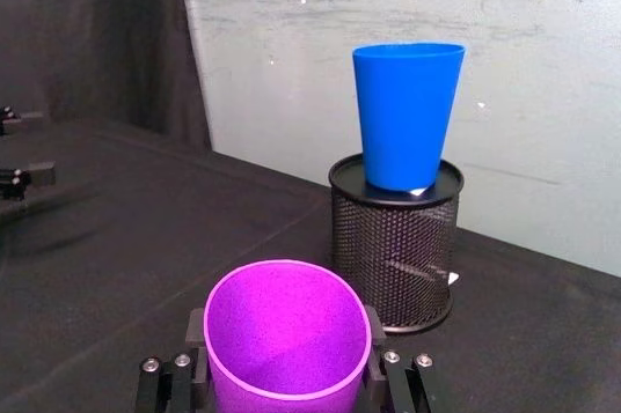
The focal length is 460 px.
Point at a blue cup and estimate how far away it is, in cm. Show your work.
Position in the image: (407, 113)
Opposite edges: (359, 118), (450, 118)
Size in the image = 450 − 359 = 91 px
Physical size ≈ 5.1 cm
Distance from the camera = focal length × physical size ÷ size in the image = 460 × 5.1 ÷ 91 = 25.8 cm
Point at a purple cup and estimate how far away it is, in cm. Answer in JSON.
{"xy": [285, 334], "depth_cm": 17.0}
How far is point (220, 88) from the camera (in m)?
1.052
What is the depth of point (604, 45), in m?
0.505
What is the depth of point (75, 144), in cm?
73.6
